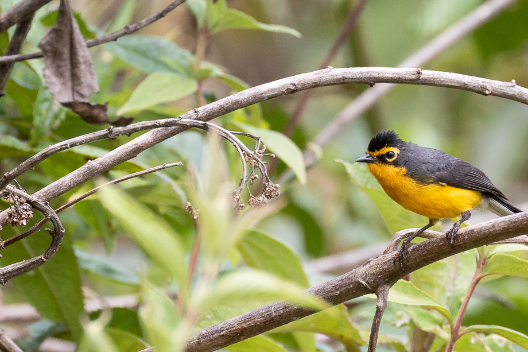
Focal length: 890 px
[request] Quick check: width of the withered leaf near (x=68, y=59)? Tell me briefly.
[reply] My estimate is 0.025 m.
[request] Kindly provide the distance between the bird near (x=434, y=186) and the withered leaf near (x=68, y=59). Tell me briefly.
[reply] They're about 0.274 m apart.
